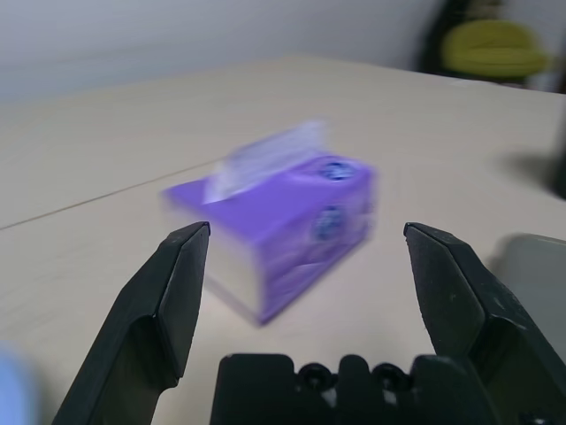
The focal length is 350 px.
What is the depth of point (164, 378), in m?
0.084
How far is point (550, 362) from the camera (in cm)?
6.6
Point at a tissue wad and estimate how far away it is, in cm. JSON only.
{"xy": [281, 232], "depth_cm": 19.3}
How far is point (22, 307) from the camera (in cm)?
24.0
